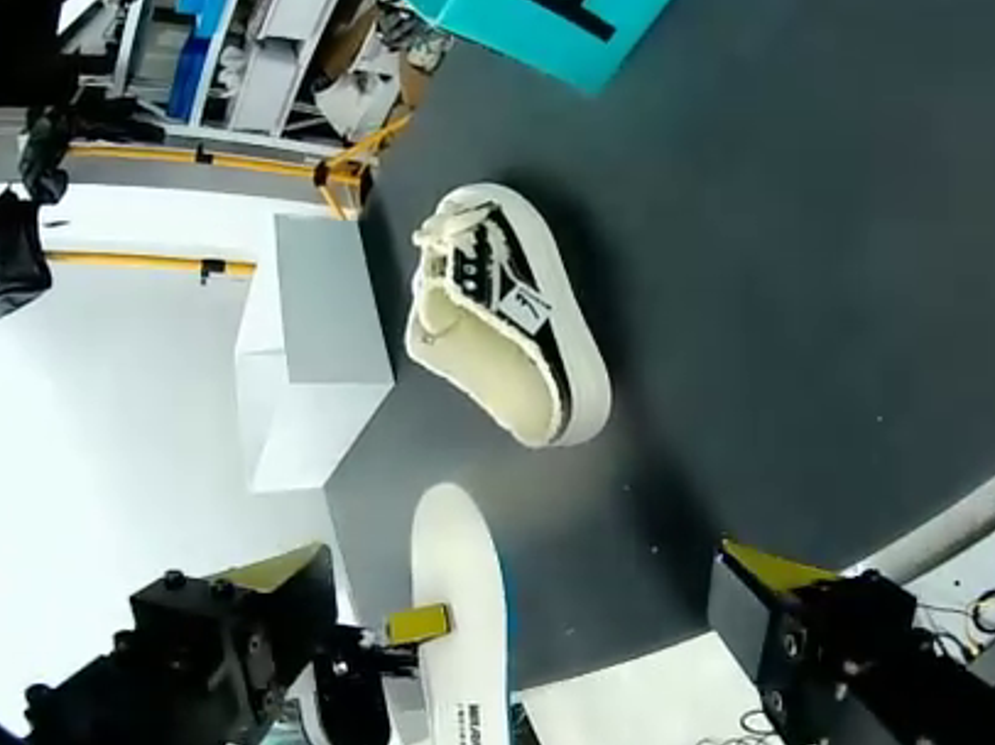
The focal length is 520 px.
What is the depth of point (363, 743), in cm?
29.8
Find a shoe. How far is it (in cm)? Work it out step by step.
Position in the image: (476, 236)
Edge pixels: (412, 359), (571, 294)
Apparent size = √((571 - 412)² + (359 - 294)²) = 172 px
Real size ≈ 13.2 cm
Depth = focal length · real size / apparent size = 520 · 13.2 / 172 = 39.9 cm
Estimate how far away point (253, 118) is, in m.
1.95
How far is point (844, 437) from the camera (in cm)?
24.5
